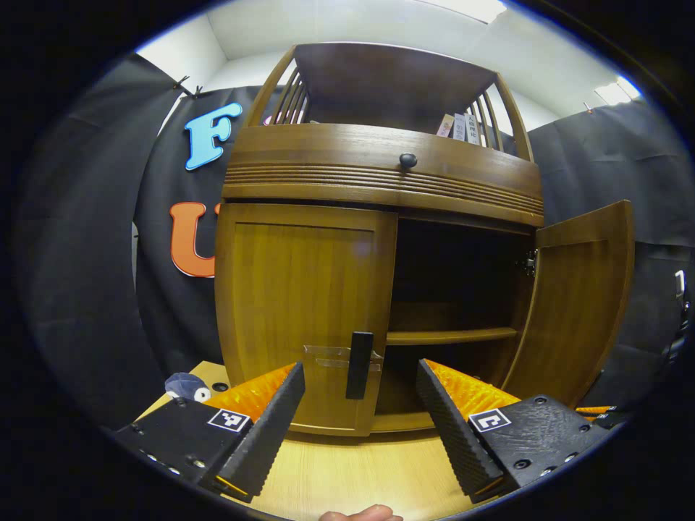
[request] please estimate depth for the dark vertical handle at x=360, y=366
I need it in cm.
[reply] around 30.4 cm
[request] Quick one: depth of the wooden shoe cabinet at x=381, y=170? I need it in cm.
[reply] around 30.4 cm
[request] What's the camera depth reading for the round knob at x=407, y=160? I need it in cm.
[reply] around 29.1 cm
